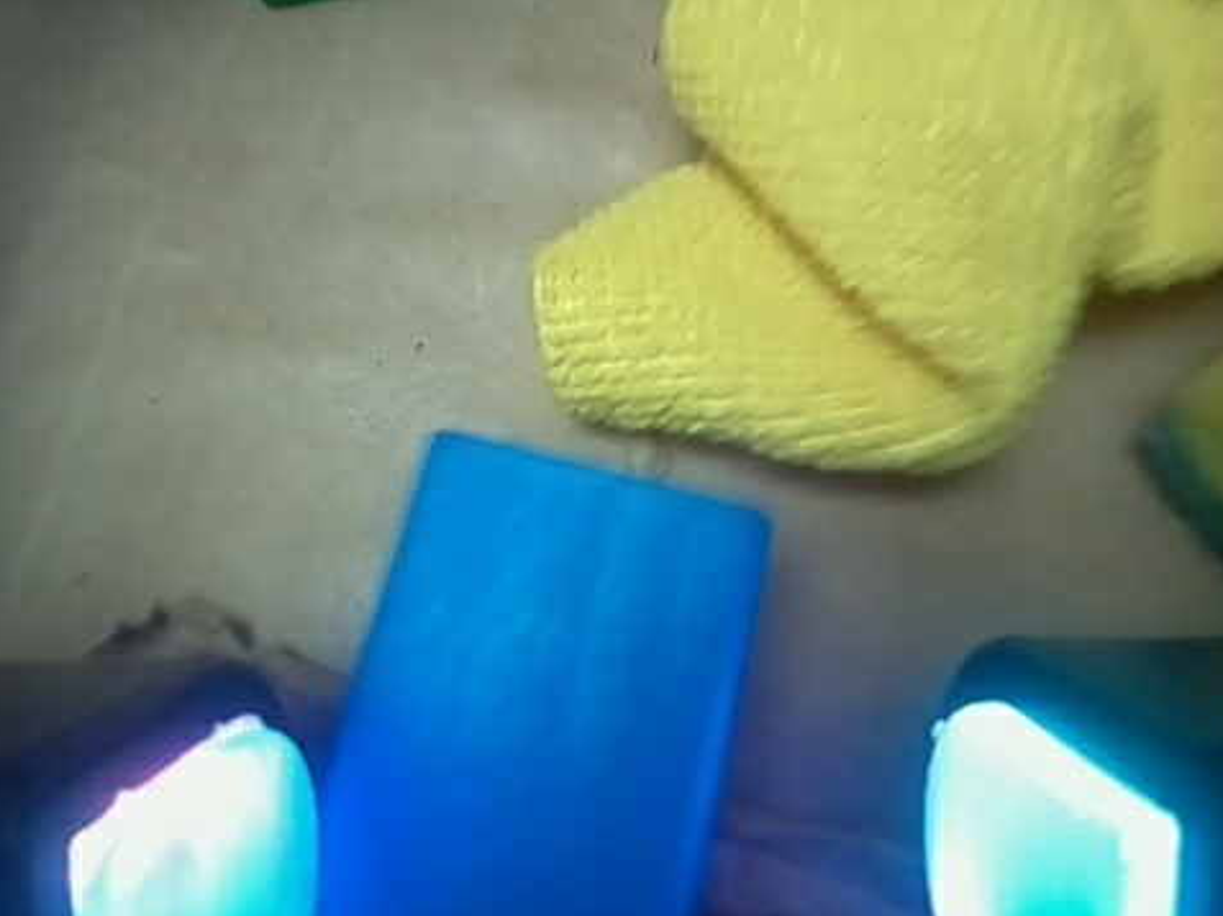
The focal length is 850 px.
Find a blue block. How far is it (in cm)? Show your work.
Location: (529, 765)
Endpoints: (345, 719), (720, 794)
Size in the image = √((720 − 345)² + (794 − 719)²) = 382 px
Real size ≈ 2.9 cm
Distance = focal length × real size ÷ size in the image = 850 × 2.9 ÷ 382 = 6.5 cm
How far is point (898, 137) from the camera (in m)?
0.07
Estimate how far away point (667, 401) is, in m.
0.08
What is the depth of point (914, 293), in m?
0.08
